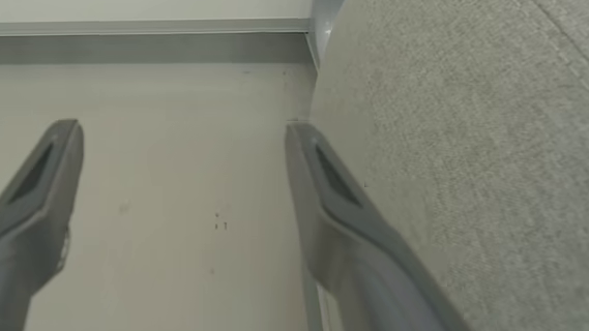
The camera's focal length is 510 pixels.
Operator: Which is further off, the point at (579,123) or the point at (292,35)? Reply in plain English.
Robot: I'd go with the point at (292,35).
Operator: the depth at the point at (433,62)? Reply in plain English.
Robot: Somewhere near 0.209 meters.
Operator: Using depth, how far is the point at (186,130) from the point at (433,62)? Reply in plain English.
Robot: They're about 0.386 meters apart.
Operator: Say whether the point at (140,137) is located less than 1 meter from the camera that shot this. Write 1 for yes and 0 for no.
Robot: 1
Operator: Estimate the distance that separates the point at (140,137) and the point at (159,275). Reply in plain English.
Robot: Estimated: 0.169 meters.
